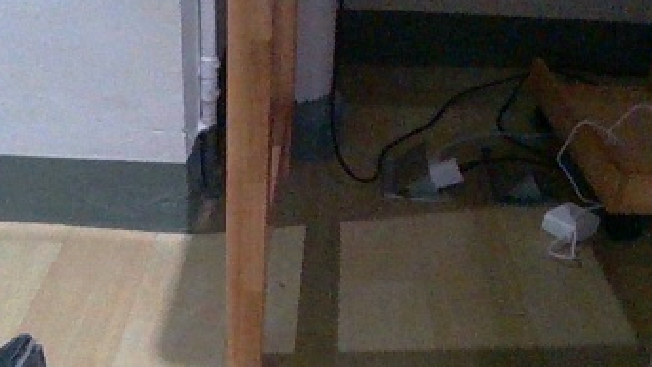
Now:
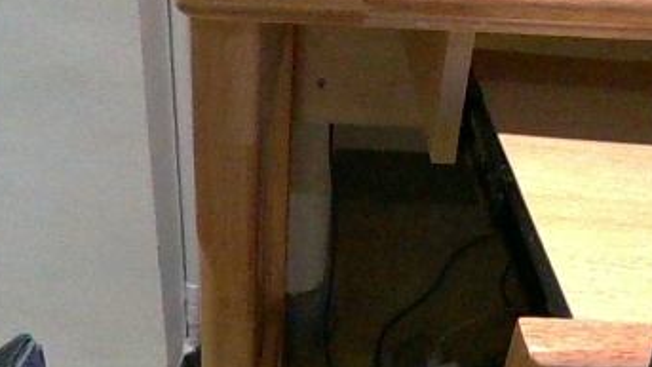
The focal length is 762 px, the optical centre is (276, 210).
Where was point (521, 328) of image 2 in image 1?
moved
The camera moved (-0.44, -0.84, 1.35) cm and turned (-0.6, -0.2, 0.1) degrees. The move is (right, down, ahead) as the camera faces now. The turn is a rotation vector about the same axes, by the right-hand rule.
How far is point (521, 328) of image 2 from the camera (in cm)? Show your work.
Match in image 1: it moved, so can't triangulate
Estimated depth ≈ 23.6 cm
